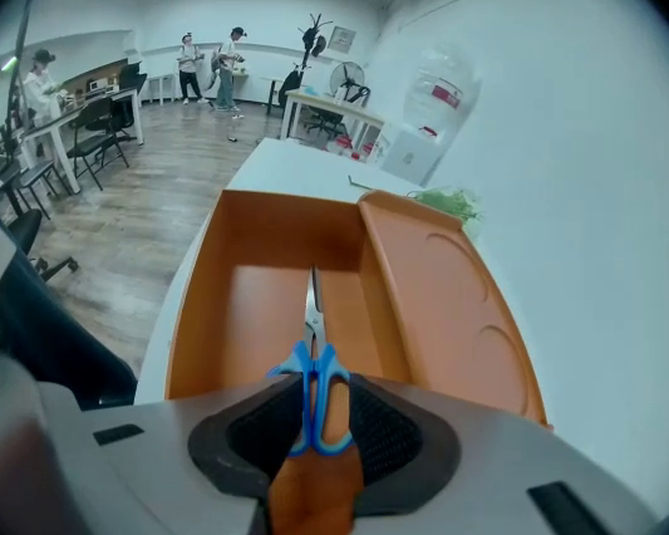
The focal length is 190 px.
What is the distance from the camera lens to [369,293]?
182mm

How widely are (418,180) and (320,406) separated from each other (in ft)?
4.157

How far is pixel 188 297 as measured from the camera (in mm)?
90

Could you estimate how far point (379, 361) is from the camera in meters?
0.152

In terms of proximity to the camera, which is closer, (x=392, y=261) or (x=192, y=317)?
(x=192, y=317)

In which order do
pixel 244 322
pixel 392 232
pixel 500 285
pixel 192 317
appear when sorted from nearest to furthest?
pixel 192 317, pixel 244 322, pixel 392 232, pixel 500 285

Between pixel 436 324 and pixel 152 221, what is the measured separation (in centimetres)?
159.2

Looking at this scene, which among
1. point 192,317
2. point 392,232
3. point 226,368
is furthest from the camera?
point 392,232

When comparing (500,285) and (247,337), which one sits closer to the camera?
(247,337)

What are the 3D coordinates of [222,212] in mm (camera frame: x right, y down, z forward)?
(-99, -50, 151)

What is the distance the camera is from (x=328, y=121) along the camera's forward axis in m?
3.073

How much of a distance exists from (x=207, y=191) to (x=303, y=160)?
1.390m

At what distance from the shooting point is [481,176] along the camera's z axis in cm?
68.4

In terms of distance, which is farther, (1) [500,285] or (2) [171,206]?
(2) [171,206]

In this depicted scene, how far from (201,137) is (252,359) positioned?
289.6 centimetres

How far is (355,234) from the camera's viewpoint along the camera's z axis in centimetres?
20.6

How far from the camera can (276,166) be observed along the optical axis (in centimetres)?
31.5

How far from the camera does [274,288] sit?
17.0cm

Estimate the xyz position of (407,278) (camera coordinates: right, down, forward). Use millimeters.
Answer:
(54, 8, 136)

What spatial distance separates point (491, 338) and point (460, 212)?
26.7 centimetres

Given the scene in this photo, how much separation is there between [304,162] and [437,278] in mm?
336

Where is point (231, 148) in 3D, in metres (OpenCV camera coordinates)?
(-1.155, -1.379, 1.822)

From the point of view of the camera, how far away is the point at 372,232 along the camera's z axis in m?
0.159
